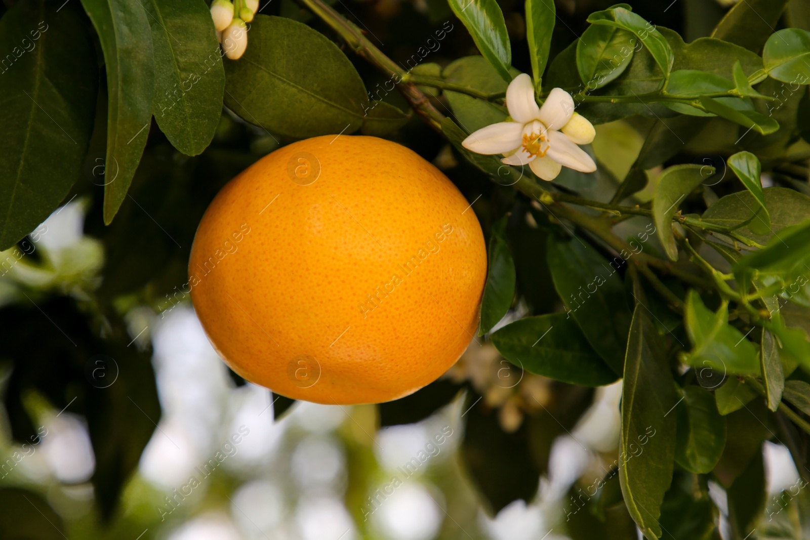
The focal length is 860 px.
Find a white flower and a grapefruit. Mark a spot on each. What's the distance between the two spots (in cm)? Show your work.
White flower: pixel (538, 133), depth ≈ 29.0 cm
Grapefruit: pixel (339, 271), depth ≈ 29.6 cm
Gap in the image plane ≈ 8.2 cm
Depth gap = 29.6 - 29.0 = 0.6 cm
Distance = √(gap in the image plane² + depth gap²) = √(8.2² + 0.6²) = 8.2 cm
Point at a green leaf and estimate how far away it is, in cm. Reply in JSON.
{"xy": [294, 81], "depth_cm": 32.0}
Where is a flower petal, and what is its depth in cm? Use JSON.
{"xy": [495, 138], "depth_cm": 29.5}
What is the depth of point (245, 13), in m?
0.306
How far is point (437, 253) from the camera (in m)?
0.309
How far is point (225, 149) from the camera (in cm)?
43.2
